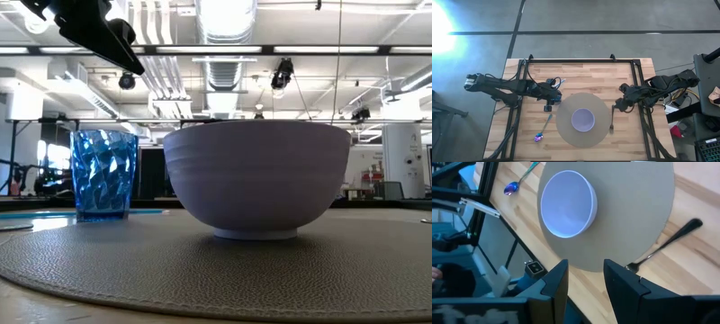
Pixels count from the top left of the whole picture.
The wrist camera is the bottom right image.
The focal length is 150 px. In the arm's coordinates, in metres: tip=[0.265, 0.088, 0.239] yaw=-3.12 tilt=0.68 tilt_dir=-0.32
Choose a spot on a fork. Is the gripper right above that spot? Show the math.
Fork: pixel (666, 245)
Spot straight below the gripper: (652, 236)
Error right in the image ≈ 0.027 m
Error up in the image ≈ -0.015 m
Image right, in the arm's axes = (cos(yaw), sin(yaw)) = (cos(-3.12), sin(-3.12)) = (-1.000, -0.022)
Image up, in the arm's axes = (-sin(yaw), cos(yaw)) = (0.022, -1.000)
Move = error right × image right + error up × image up = 0.027 × (-1.000, -0.022) + (-0.015) × (0.022, -1.000) = (-0.027, 0.014) m
Target = tip + move = (0.265, 0.088) + (-0.027, 0.014) = (0.238, 0.102) m
Length of the move = √((-0.027)² + 0.014²) = 0.030 m
Lined up (within 0.02 m)? 0.030 ≥ 0.02, so no
